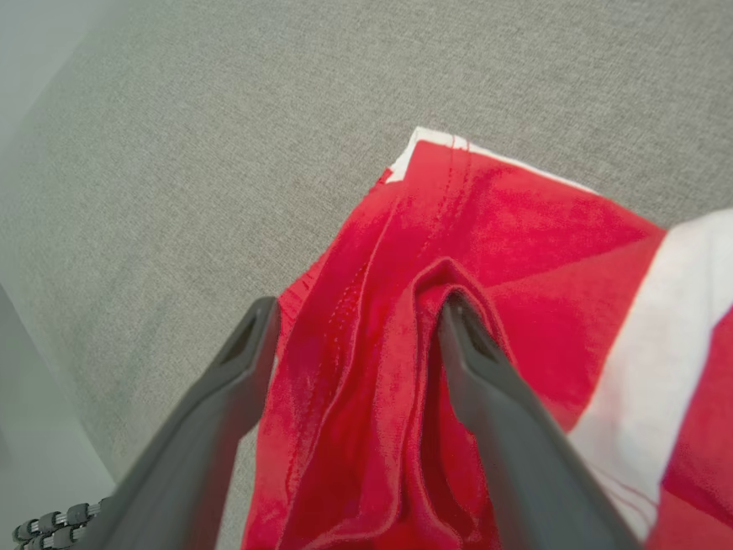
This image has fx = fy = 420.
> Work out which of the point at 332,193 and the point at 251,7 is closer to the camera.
point at 332,193
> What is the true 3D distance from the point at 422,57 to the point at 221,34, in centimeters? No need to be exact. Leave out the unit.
15
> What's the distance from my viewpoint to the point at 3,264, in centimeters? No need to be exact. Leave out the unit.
30
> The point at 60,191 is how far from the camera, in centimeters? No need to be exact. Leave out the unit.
29
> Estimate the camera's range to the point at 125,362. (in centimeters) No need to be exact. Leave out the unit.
23
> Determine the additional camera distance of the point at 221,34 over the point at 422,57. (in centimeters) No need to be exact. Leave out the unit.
6
